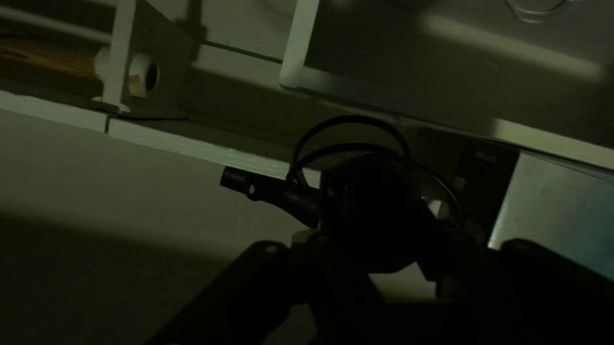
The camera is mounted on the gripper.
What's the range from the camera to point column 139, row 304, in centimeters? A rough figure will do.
Approximately 66 centimeters.
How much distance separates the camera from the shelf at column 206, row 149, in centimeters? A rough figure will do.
34 centimeters, roughly.
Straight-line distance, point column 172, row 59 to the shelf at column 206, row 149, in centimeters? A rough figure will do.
That's roughly 23 centimeters.
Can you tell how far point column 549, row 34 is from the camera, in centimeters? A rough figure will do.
About 54 centimeters.
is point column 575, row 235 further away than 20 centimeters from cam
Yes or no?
Yes
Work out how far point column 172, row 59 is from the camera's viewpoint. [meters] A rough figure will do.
The camera is 0.50 meters from point column 172, row 59.
